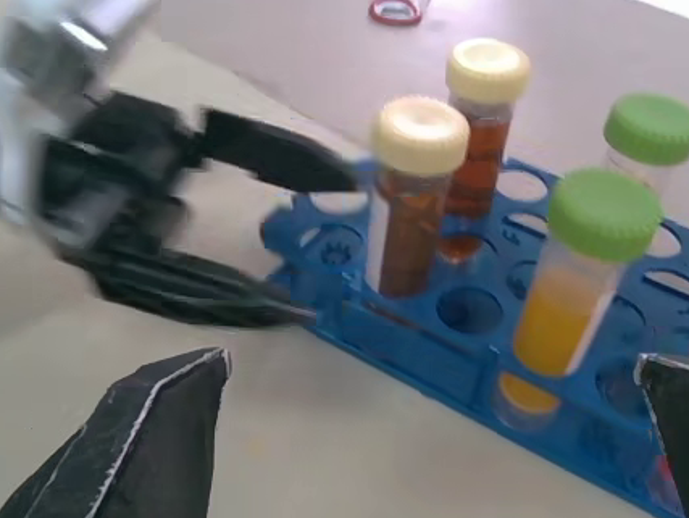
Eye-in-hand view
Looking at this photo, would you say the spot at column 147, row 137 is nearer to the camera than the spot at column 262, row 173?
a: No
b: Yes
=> b
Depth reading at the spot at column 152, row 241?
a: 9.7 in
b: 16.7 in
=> a
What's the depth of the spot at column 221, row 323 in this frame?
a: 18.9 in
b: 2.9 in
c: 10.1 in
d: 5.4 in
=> c
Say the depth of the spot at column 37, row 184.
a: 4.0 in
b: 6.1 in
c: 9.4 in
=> c
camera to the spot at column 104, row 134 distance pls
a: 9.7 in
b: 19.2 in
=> a
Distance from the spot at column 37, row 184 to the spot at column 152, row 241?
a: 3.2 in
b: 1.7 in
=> b
